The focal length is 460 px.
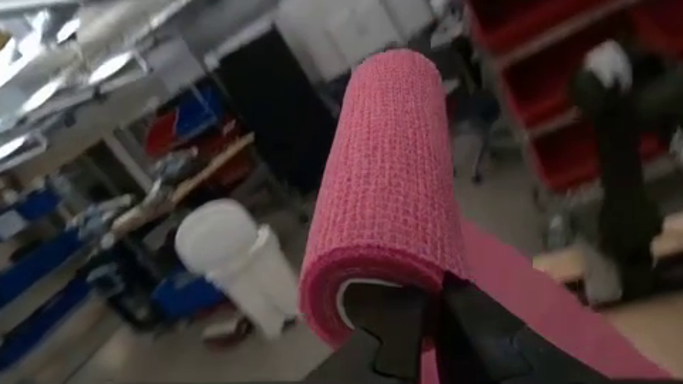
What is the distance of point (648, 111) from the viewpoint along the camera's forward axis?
408mm

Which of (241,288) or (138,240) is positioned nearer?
(241,288)

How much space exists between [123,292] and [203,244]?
1.70m

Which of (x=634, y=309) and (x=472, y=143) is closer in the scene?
(x=634, y=309)

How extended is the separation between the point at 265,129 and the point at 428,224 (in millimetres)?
4767

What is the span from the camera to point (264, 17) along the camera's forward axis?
17.264ft

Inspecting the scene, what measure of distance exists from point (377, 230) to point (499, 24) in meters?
1.93

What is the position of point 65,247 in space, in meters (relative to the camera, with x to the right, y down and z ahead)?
(-3.108, 0.635, 5.493)

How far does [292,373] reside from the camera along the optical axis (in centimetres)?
251.0

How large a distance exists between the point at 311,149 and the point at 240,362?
2.56m

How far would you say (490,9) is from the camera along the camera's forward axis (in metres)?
1.85

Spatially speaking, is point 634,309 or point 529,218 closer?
point 634,309

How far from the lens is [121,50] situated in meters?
5.73

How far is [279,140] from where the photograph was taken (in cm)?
481.3

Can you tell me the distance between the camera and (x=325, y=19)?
503.3 cm

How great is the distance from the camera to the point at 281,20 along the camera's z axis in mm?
5179

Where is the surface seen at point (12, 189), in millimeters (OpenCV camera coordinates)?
(-3702, -24, 5553)

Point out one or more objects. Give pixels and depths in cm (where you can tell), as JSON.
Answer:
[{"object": "roll", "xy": [383, 179], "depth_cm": 10.8}, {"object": "band", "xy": [542, 311]}]
